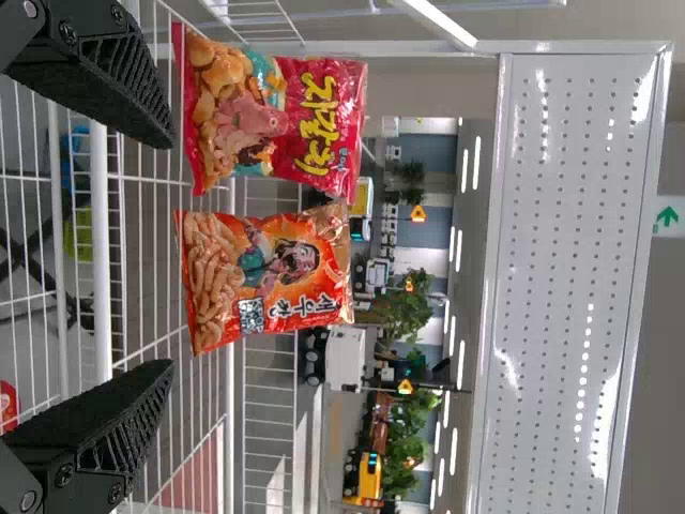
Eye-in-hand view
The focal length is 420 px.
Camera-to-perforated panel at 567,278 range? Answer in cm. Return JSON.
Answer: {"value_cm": 52.2}
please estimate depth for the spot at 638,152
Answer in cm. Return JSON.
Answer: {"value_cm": 49.4}
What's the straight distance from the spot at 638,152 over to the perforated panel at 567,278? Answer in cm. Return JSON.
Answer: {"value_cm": 16.9}
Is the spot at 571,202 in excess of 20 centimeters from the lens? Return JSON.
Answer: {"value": true}
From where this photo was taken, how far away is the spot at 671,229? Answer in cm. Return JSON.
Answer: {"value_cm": 218.8}
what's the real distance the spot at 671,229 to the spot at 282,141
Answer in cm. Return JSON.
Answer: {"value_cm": 248.7}
